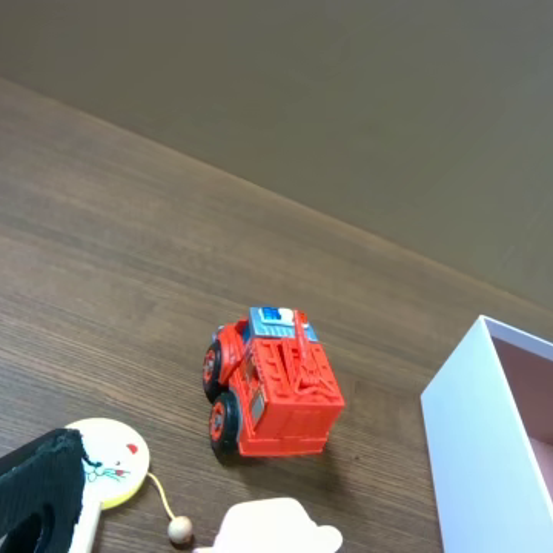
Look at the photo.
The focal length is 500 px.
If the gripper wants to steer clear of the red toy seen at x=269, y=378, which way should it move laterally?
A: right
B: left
A
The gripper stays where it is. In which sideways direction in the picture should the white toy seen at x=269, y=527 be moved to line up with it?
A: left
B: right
B
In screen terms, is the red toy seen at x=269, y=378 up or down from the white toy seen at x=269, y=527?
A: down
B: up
B
